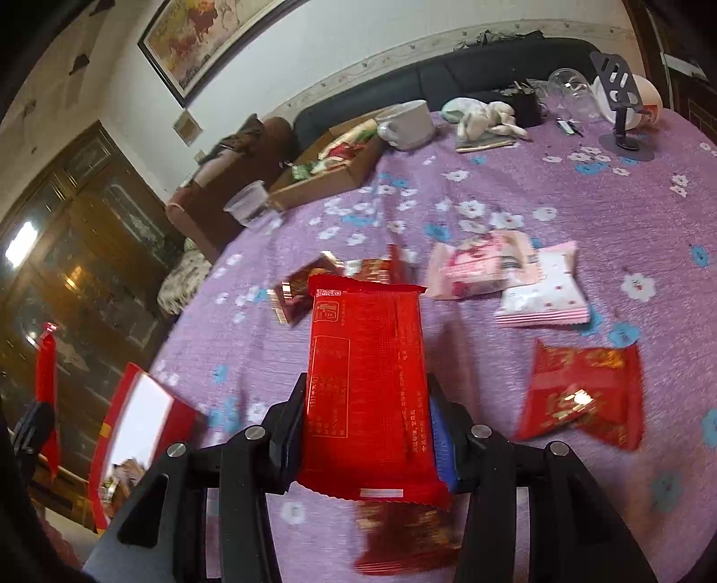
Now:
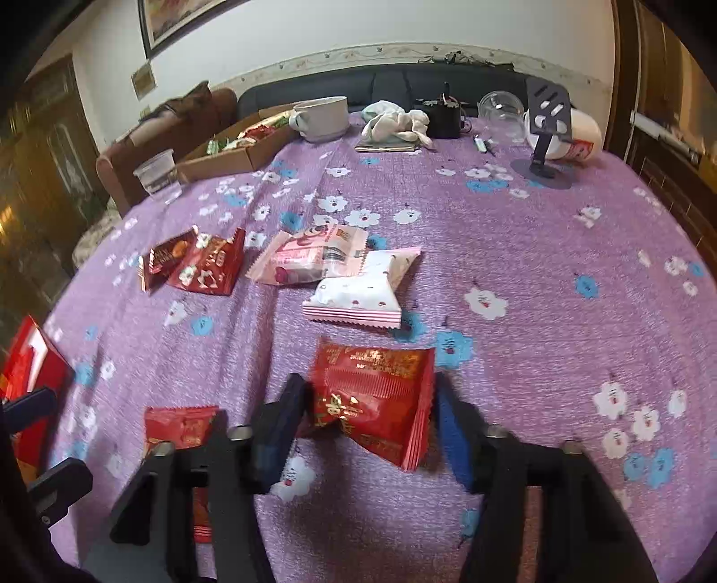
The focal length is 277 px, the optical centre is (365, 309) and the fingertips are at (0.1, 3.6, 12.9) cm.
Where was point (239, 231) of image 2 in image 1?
[394, 248]
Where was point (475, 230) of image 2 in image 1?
[606, 217]
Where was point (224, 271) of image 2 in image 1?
[392, 292]
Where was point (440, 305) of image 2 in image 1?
[607, 297]
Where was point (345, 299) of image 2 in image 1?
[538, 303]
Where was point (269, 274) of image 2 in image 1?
[447, 290]
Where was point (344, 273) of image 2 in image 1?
[527, 280]
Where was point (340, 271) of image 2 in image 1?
[522, 279]
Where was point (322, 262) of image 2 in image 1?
[502, 272]
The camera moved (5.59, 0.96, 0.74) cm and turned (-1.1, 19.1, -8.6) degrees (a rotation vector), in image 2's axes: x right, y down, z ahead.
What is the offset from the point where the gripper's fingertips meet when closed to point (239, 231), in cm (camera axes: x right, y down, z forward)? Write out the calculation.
Match in image 1: (394, 248)
Lens distortion: too large to triangulate
Depth by eye: about 18.9 cm
Right of the camera: about -9.6 cm
Down from the camera: about -5.9 cm
From the fingertips = (right, down, depth) - fingertips = (-9.6, -5.9, 18.9) - (0.1, 3.6, 12.9) = (-9.7, -9.5, 6.0) cm
Between the fingers? no
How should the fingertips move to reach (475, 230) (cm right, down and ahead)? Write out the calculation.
Match in image 1: (606, 217)
Lens distortion: too large to triangulate
Depth by eye: about 19.0 cm
Right of the camera: about 8.2 cm
Down from the camera: about -5.9 cm
From the fingertips = (right, down, depth) - fingertips = (8.2, -5.9, 19.0) - (0.1, 3.6, 12.9) = (8.1, -9.5, 6.1) cm
Between the fingers? no
